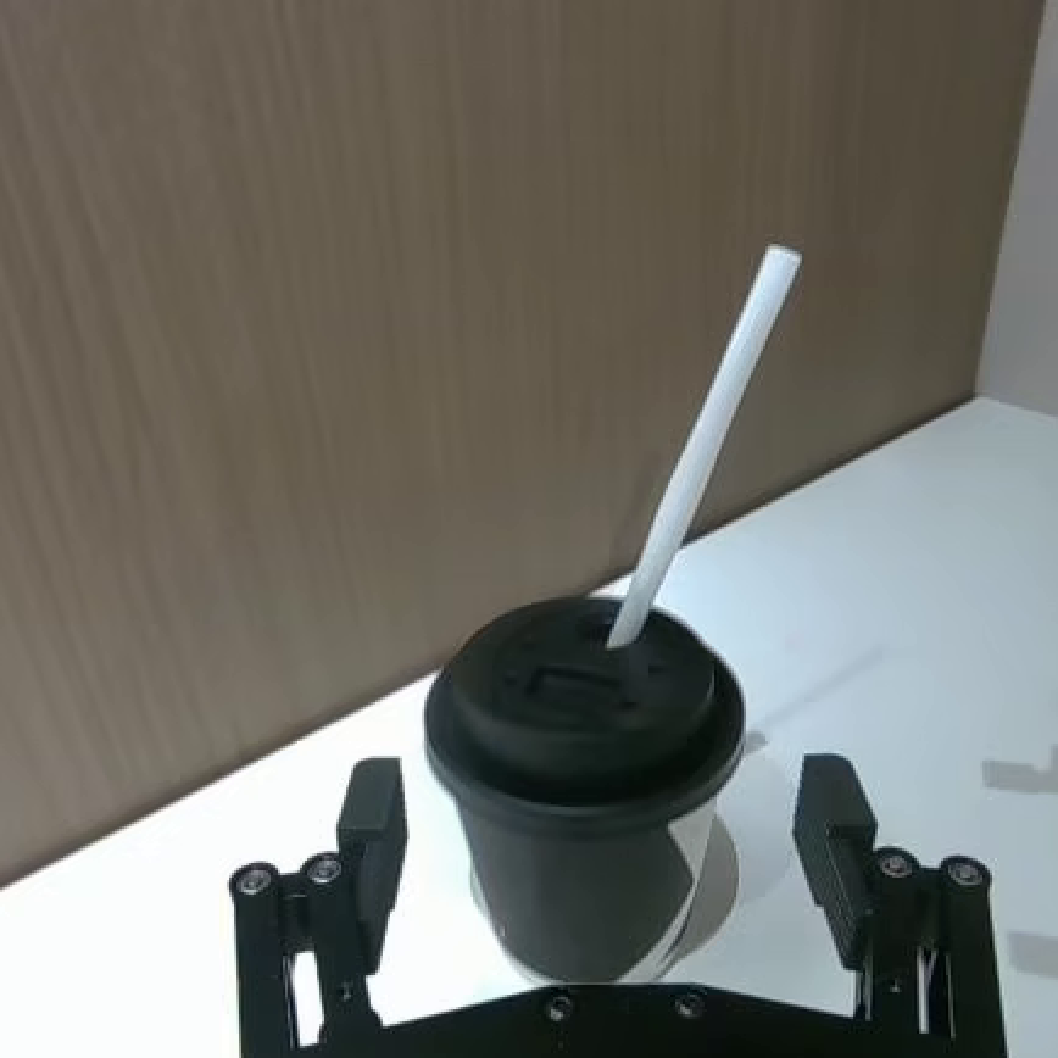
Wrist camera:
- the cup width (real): 81 millimetres
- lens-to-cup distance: 240 millimetres
